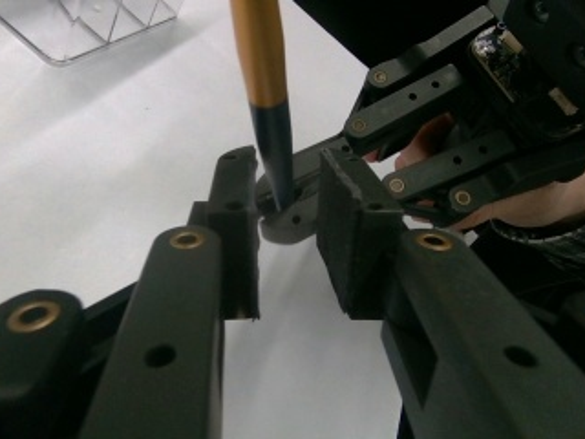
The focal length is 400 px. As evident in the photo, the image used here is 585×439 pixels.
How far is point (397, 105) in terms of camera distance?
152mm

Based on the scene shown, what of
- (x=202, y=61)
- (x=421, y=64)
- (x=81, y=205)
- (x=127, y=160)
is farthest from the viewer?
(x=202, y=61)

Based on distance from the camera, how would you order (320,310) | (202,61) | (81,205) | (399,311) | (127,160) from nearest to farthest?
(399,311), (81,205), (127,160), (320,310), (202,61)

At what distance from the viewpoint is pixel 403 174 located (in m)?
0.142

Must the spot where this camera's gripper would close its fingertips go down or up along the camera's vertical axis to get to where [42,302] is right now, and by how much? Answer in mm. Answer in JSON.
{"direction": "down", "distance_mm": 17}

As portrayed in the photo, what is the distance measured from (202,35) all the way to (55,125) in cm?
15.9

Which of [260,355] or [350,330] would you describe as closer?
[260,355]

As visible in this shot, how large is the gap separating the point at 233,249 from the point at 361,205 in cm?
2.8

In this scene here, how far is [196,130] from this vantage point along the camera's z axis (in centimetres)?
25.6

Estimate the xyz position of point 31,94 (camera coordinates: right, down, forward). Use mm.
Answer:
(-138, -66, 200)

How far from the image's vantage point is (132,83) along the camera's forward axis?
0.244 metres

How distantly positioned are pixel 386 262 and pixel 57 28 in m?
0.250

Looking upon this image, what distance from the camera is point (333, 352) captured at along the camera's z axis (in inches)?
9.02

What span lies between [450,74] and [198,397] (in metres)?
0.150

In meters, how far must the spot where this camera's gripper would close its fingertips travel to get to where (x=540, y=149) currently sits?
0.098

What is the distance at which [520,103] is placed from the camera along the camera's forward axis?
0.144 metres

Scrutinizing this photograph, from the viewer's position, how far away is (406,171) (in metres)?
0.142

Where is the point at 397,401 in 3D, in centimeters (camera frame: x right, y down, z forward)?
(6.2, 10.7, 23.8)

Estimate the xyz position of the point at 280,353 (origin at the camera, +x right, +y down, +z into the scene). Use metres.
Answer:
(-0.007, 0.071, 0.208)

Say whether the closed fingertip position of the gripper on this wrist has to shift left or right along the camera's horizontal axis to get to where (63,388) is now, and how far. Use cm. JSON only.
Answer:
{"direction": "left", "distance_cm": 2.8}

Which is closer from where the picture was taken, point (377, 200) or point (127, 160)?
point (377, 200)

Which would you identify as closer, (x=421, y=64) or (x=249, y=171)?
(x=249, y=171)

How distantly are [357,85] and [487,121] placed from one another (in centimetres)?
28.7

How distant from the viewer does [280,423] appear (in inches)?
7.45

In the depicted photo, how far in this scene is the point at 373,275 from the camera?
8.4 centimetres

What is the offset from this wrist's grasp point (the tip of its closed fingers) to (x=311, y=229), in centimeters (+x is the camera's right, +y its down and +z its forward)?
(0.9, 0.8, 3.3)

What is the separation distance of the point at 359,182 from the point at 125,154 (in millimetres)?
168
